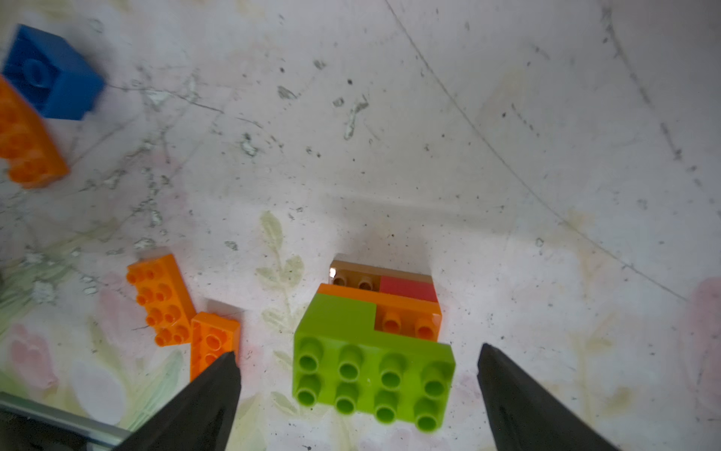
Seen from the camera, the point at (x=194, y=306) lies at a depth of 19.1 cm.
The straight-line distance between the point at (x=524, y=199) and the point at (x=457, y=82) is 6.9 cm.
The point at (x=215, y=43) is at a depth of 14.3 cm.
